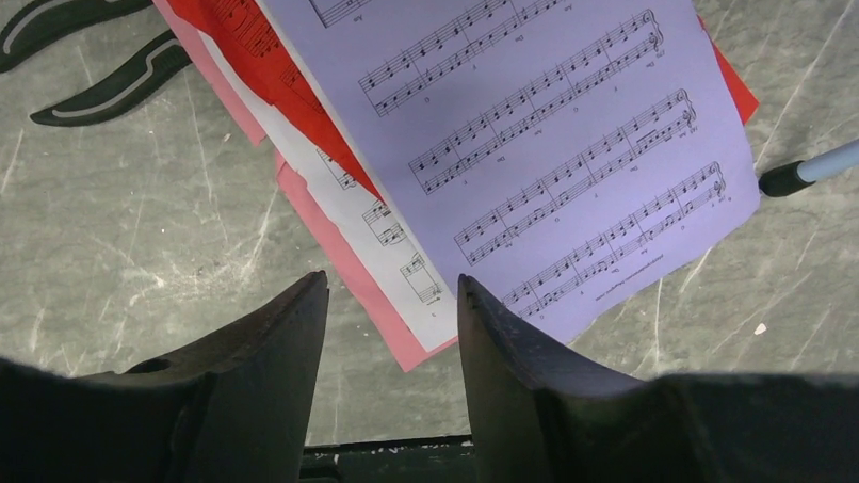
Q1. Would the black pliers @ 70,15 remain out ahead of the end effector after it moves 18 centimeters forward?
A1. No.

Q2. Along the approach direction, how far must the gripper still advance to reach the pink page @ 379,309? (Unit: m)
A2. 0.063 meters.

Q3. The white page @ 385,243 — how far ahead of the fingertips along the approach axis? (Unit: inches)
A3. 3.4 inches.

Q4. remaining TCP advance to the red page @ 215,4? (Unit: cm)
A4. 13.9 centimeters.

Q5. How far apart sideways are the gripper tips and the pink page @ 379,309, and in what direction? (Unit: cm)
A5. 1.4 centimeters to the left.

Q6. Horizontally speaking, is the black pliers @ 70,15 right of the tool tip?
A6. No.

